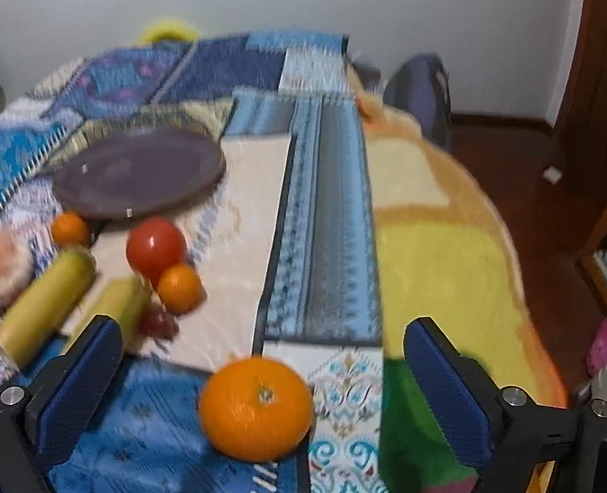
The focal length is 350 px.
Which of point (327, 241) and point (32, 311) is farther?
point (327, 241)

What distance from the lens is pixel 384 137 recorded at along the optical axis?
41.2cm

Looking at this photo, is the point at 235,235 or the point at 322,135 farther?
the point at 322,135

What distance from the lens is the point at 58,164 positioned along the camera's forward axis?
0.374 m

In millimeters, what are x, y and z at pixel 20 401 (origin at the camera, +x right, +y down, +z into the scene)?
(-64, 38, 57)

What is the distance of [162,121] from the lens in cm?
46.4

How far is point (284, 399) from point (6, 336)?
0.190 metres

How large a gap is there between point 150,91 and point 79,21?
1.044 meters

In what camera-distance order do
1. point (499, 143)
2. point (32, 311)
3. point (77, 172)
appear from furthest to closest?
point (499, 143) > point (77, 172) > point (32, 311)

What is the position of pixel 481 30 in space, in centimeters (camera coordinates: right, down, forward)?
(88.9, -99.9, 131.3)

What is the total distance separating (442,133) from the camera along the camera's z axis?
1343 mm

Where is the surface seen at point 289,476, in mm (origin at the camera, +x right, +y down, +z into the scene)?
(-4, 128, 168)

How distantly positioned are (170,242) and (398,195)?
223mm

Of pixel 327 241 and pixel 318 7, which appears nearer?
pixel 327 241

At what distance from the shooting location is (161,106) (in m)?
0.500

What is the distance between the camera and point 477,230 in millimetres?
342

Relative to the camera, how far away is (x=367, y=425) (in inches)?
7.78

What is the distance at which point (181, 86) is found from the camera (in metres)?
0.539

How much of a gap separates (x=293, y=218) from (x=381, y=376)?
162 millimetres

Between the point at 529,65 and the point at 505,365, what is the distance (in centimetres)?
194.6

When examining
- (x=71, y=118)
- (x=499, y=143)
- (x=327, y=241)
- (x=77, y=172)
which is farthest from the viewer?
(x=499, y=143)

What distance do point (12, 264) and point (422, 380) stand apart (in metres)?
0.322

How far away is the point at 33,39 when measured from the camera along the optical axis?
3.301 feet
